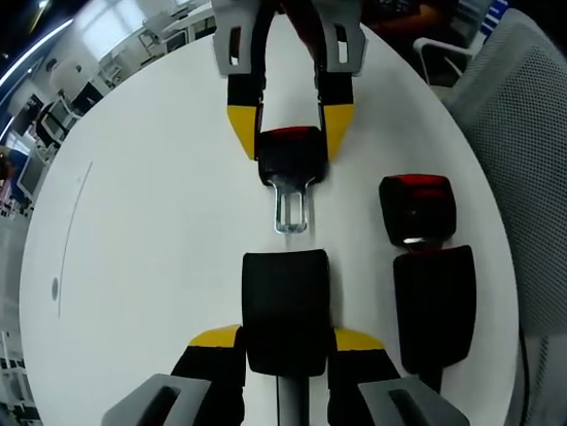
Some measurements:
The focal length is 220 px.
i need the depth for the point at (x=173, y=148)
Roughly 21.9 centimeters.
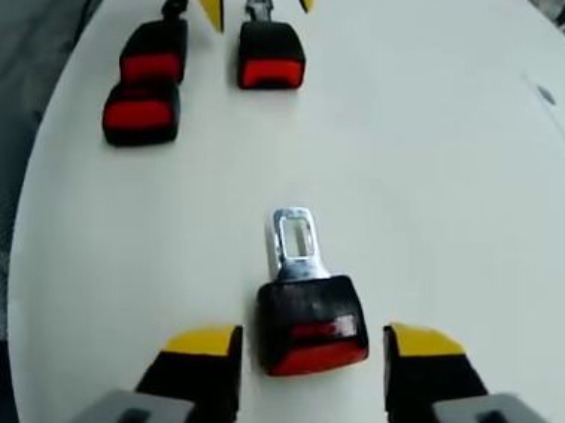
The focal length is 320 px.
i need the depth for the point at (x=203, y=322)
Roughly 16.0 centimeters.
